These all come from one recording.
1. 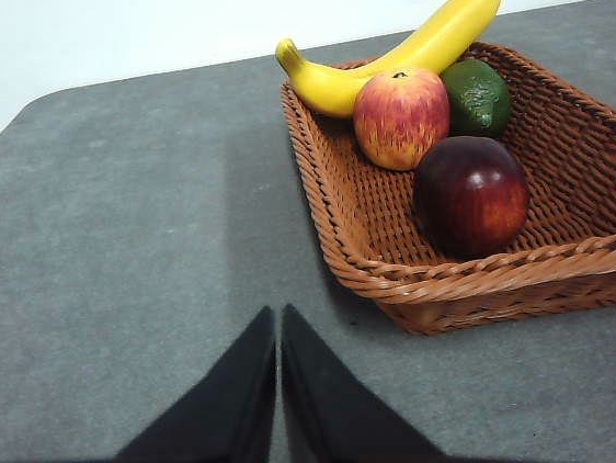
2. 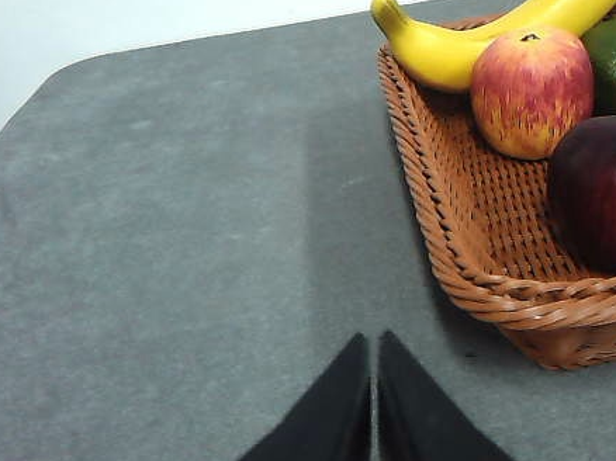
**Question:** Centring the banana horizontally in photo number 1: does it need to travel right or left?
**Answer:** Left.

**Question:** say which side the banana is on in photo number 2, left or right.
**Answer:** Right.

